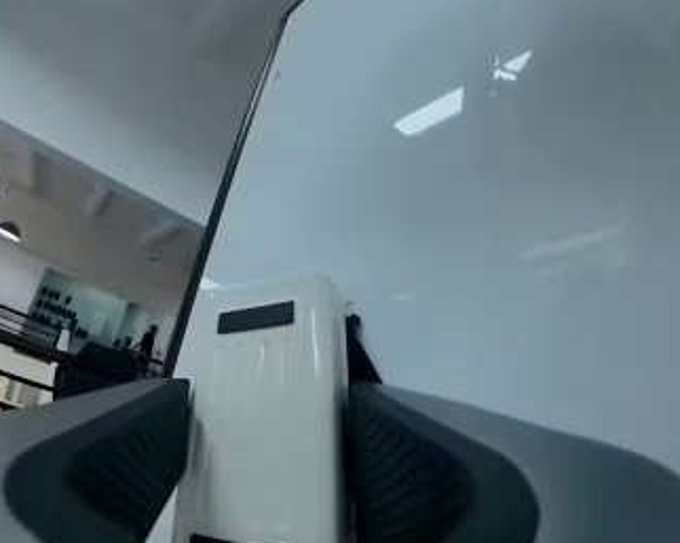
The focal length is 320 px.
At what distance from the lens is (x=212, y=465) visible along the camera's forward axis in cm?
8.7

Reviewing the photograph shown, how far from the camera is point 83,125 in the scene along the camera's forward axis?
1646 millimetres

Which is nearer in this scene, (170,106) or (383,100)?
(383,100)

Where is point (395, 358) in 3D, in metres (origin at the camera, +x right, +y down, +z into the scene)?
(0.025, 0.038, 0.142)

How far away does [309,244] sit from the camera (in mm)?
190

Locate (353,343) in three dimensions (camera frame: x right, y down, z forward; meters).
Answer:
(0.006, 0.031, 0.141)

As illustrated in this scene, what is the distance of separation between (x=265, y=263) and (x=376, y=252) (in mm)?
82

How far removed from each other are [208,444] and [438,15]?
0.899 ft

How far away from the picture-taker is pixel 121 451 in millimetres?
63

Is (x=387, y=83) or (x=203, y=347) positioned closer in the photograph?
(x=203, y=347)

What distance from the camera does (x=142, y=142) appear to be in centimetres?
199.7

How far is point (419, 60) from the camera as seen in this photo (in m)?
0.18

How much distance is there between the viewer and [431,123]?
0.531ft

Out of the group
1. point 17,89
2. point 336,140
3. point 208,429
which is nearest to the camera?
point 208,429

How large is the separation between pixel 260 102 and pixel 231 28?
2640mm

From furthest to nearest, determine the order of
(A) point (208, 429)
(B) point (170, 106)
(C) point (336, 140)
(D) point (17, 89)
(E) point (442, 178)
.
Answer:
(B) point (170, 106) → (D) point (17, 89) → (C) point (336, 140) → (E) point (442, 178) → (A) point (208, 429)

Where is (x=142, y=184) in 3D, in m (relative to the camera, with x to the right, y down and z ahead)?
(-1.455, -0.628, 1.990)

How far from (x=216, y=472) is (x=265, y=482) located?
0.63 inches

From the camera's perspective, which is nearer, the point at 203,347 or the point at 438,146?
the point at 203,347

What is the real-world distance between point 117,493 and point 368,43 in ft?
1.00

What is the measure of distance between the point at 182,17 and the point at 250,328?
2976 millimetres

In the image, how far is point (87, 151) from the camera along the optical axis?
1677 mm

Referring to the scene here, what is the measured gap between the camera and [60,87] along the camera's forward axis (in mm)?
1487
